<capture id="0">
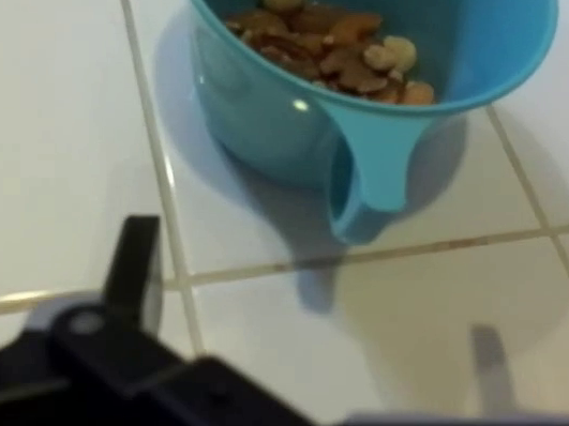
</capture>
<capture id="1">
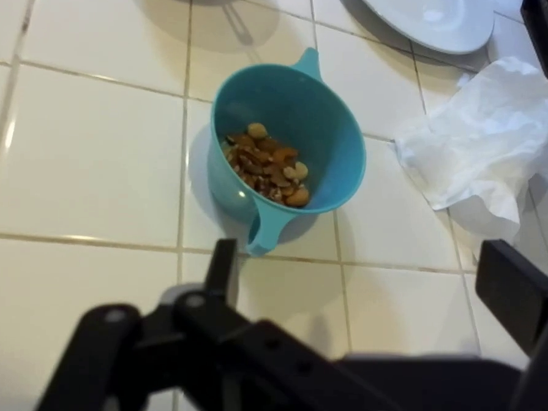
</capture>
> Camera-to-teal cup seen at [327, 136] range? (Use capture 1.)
293 mm from the camera.
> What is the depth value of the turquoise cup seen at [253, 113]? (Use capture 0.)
I'd estimate 193 mm.
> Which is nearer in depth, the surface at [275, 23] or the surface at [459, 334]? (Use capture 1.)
Pretty sure it's the surface at [459, 334].
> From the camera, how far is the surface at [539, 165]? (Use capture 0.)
Somewhere near 250 mm.
